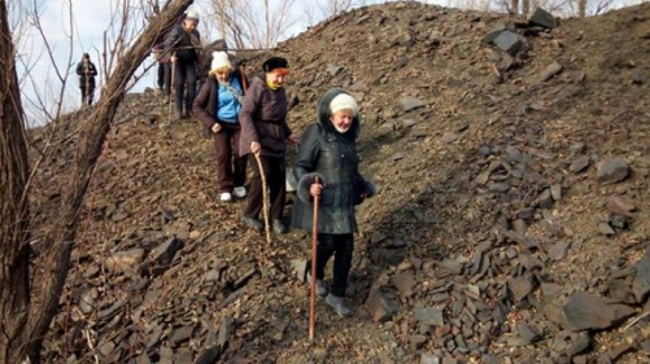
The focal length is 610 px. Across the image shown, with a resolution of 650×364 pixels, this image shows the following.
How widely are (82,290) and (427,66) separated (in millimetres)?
5621

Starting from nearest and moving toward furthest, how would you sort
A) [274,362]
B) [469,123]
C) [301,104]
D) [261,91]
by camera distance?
1. [274,362]
2. [261,91]
3. [469,123]
4. [301,104]

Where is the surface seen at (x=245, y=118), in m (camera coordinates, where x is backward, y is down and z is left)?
(-5.69, -0.59, 0.74)

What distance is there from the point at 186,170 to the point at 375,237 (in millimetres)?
2960

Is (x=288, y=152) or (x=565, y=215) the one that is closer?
(x=565, y=215)

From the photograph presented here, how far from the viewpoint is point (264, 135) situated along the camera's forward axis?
5.75m

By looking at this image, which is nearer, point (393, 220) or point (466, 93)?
point (393, 220)

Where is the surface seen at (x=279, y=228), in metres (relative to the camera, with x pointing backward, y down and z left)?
(-6.08, 0.47, 0.46)

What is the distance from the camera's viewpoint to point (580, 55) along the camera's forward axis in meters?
8.18

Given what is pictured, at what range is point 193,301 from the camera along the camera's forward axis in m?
5.39

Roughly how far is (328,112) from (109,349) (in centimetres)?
273

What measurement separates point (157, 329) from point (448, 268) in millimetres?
2613

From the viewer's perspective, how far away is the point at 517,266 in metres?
5.36

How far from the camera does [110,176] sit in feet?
26.3

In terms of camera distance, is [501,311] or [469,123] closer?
[501,311]

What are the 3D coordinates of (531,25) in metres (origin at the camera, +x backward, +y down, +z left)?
(-9.07, -2.30, -3.03)

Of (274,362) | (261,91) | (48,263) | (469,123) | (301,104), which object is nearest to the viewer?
(48,263)

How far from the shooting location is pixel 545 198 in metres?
5.95

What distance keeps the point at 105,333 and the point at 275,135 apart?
2.38m

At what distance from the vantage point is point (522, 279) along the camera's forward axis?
5.16 m

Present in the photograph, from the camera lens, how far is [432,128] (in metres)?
7.55

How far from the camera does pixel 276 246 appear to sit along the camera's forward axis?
5.97 m

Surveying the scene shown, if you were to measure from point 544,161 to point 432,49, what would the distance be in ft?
11.2
